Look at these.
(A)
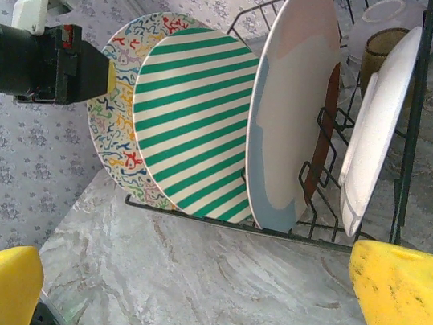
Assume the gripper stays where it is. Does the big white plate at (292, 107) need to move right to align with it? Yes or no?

No

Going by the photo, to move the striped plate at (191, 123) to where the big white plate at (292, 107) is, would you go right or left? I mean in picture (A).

Right

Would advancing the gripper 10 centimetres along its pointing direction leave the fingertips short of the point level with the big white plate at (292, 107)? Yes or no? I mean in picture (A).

Yes

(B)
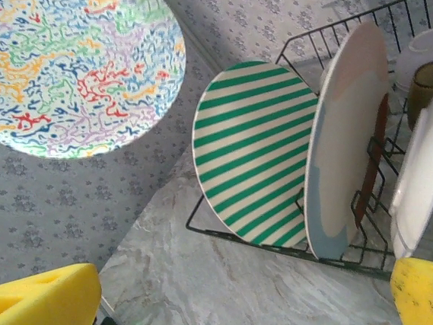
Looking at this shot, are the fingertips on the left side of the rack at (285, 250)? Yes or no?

Yes

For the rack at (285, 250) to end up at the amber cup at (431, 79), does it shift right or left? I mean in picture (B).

Right

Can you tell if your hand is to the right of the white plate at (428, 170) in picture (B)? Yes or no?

No

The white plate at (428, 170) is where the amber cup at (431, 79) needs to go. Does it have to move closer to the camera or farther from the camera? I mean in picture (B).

Closer

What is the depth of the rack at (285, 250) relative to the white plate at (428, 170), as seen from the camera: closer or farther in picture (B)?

Farther

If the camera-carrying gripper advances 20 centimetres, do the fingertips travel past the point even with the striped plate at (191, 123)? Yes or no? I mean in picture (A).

No

